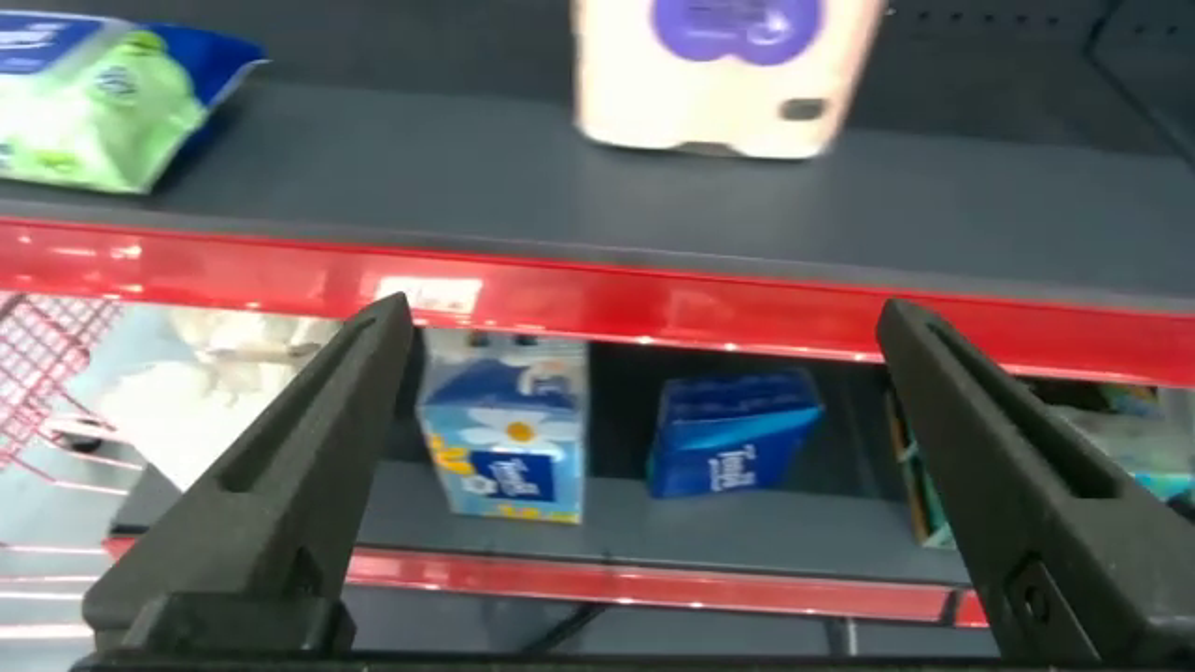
**how wide the blue box is?
Options: 156 mm | 15 mm | 33 mm | 72 mm**
156 mm

